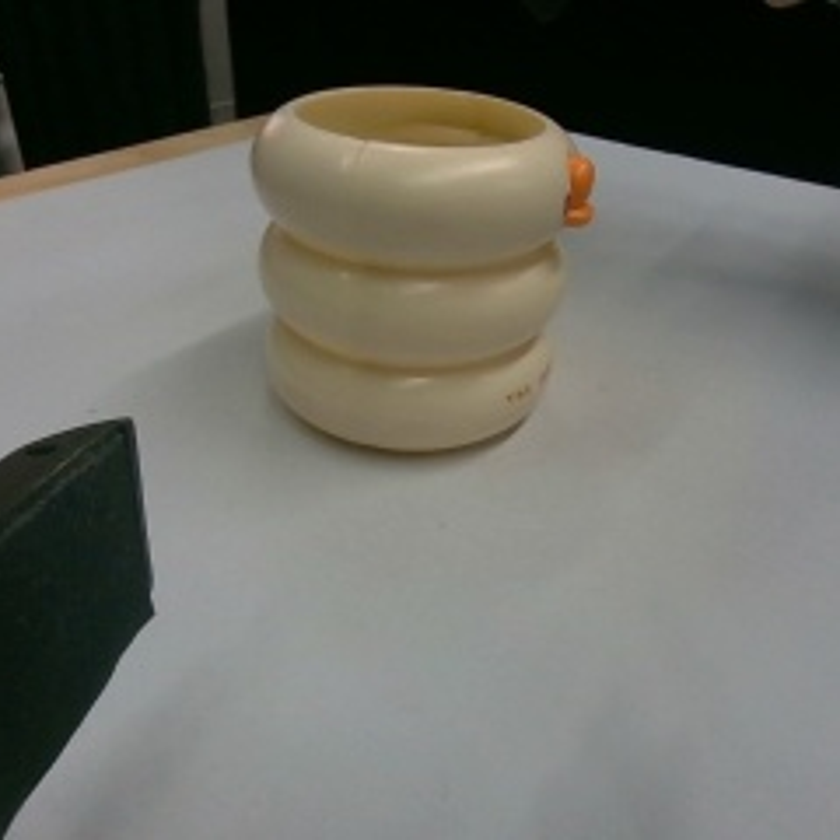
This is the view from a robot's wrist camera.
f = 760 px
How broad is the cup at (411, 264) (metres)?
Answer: 0.095 metres
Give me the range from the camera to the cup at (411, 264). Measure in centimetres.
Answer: 21.4 centimetres
